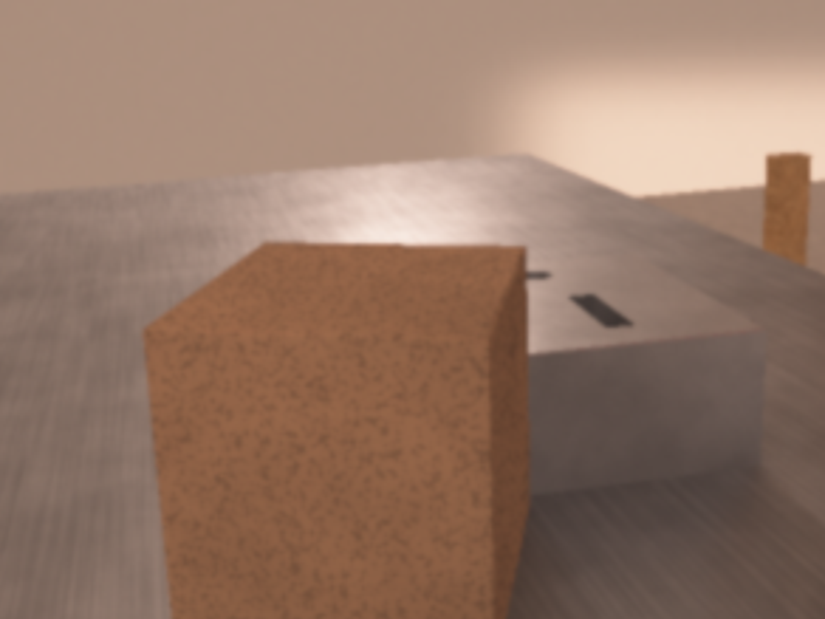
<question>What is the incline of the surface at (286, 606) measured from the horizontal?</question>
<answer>90°</answer>
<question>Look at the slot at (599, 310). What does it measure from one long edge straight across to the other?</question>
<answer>10 millimetres</answer>
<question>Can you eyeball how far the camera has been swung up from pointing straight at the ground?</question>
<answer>73°</answer>
